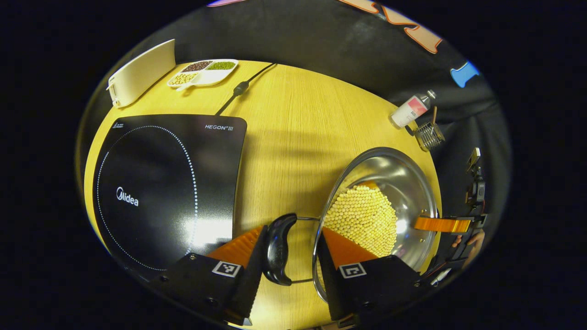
Please tell me the depth of the spot at [278, 101] as seen from the camera. Measure in cm.
Answer: 24.9 cm.
Now determine: the spot at [196, 206] or the spot at [236, 156], which is farther from the camera?
Answer: The spot at [236, 156].
What is the distance between the spot at [358, 94] and the spot at [296, 229], measured point to point (cm)?
Answer: 42.7 cm.
